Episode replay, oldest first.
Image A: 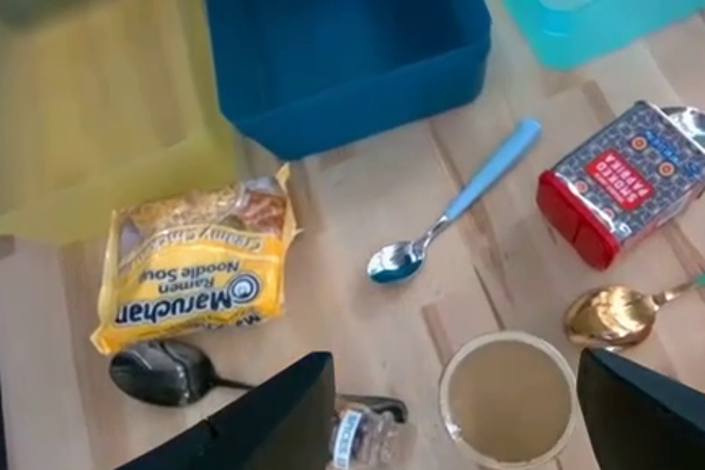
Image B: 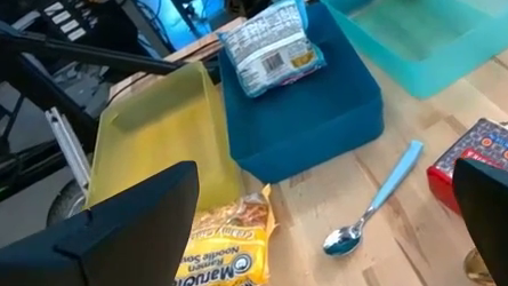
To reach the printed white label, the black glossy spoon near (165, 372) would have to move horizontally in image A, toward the right.
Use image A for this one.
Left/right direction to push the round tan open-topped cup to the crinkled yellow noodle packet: left.
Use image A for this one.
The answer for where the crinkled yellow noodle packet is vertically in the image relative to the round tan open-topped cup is up.
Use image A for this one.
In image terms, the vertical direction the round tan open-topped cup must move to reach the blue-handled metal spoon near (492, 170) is up.
